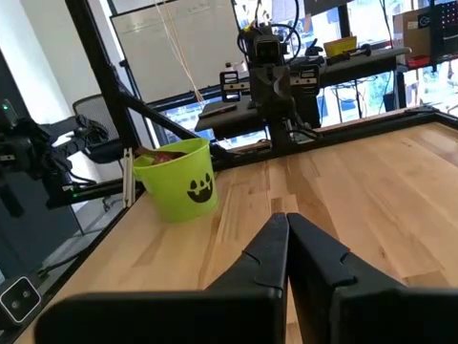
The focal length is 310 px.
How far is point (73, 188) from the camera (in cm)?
81.3
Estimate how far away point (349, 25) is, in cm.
142.1
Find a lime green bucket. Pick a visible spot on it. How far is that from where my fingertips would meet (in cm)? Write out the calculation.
Where the fingertips would meet: at (291, 225), depth ≈ 10.9 cm
Lime green bucket: at (177, 181), depth ≈ 52.2 cm
Ahead = object depth - fingertip depth = 52.2 - 10.9 = 41.3 cm
Right of the fingertips ≈ -15.2 cm
Down from the fingertips ≈ -0.5 cm
Distance = sqrt(ahead^2 + right^2 + down^2) = sqrt(41.3^2 + (-15.2)^2 + (-0.5)^2) = 44.0 cm
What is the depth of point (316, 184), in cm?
56.6
